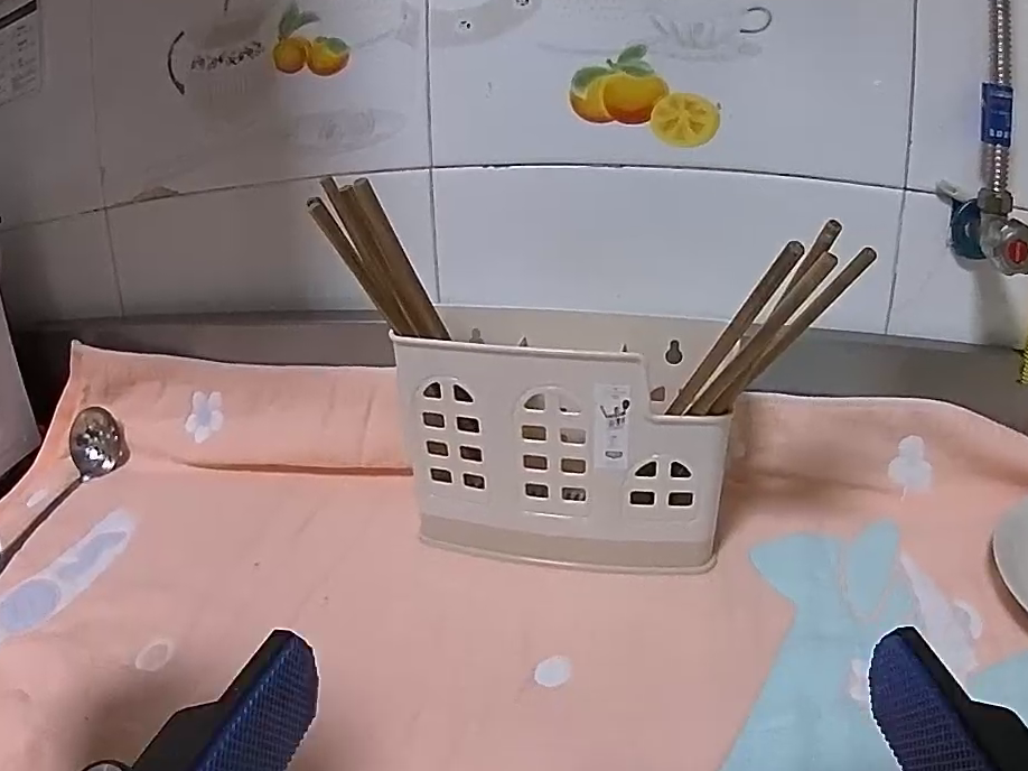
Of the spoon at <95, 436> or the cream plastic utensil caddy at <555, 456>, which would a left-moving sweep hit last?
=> the spoon
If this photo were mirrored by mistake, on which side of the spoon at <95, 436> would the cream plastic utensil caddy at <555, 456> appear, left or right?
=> left
